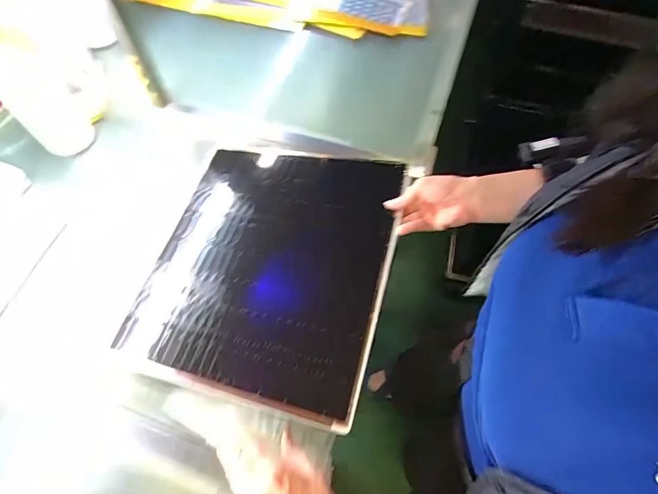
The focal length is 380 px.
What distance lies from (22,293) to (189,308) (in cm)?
28.3

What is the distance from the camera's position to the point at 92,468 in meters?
0.445

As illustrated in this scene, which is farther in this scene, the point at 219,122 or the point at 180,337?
the point at 219,122

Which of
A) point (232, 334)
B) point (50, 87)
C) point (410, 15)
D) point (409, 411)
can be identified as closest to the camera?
point (232, 334)

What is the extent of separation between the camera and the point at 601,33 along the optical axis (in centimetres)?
135.9

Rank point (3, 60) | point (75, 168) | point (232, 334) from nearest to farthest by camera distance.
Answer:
1. point (232, 334)
2. point (3, 60)
3. point (75, 168)

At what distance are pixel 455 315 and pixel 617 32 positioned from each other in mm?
1179

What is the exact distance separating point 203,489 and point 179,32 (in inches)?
38.87

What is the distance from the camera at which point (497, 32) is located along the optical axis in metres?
1.238

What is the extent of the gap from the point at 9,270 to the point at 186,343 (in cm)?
36.0

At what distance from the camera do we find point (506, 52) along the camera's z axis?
1.317 meters

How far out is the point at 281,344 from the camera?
47.0 centimetres

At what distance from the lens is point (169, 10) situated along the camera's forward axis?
3.007 feet

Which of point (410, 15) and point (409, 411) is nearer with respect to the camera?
point (410, 15)

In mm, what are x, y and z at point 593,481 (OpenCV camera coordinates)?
(126, 112, 182)

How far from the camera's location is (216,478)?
44.5 centimetres

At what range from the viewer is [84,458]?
452 millimetres

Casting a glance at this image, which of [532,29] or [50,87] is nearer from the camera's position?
[50,87]

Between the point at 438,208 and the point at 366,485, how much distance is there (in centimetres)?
98.4

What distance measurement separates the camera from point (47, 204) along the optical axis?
67.6 cm

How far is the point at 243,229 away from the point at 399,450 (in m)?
0.939

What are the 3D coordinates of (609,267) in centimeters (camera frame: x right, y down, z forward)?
(15.5, 1.2, 21.1)

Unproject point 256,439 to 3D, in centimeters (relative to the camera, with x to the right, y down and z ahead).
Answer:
(-7.3, 19.3, 38.3)
